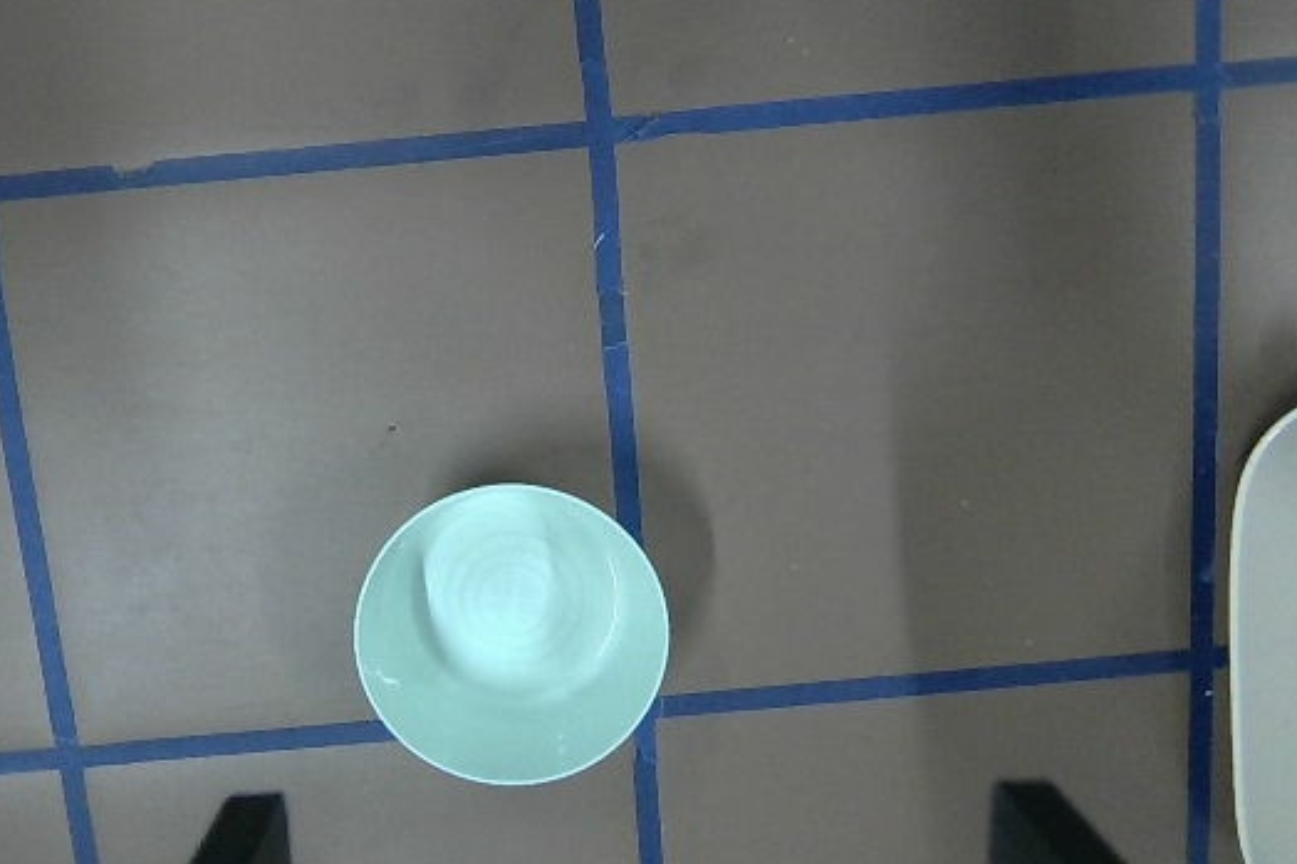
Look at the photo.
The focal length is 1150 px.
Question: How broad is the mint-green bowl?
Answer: Looks like 0.120 m.

